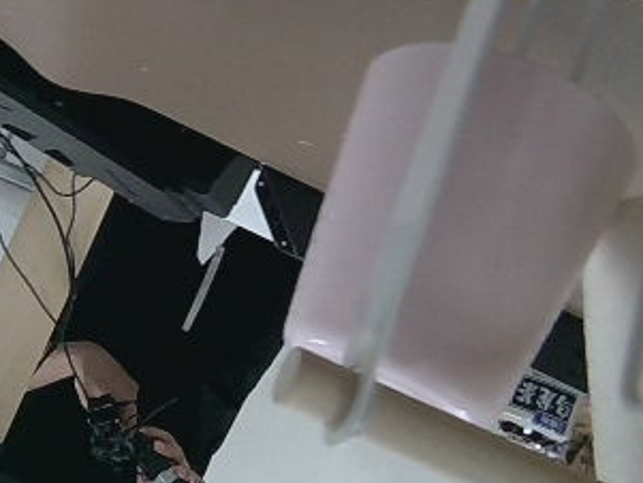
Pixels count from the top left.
**Question:** How far does the camera sit from the spot at [75, 80]? Measure in inches.
**Answer:** approximately 24.8 inches

**Question:** How far does the camera sit from the spot at [60, 246]? Measure in inches.
**Answer:** approximately 47.4 inches

**Question:** How far does the camera sit from the spot at [389, 71]? Measure in inches.
**Answer:** approximately 10.6 inches

**Question:** How far does the camera sit from the spot at [191, 195]? Measure in inches.
**Answer:** approximately 28.0 inches

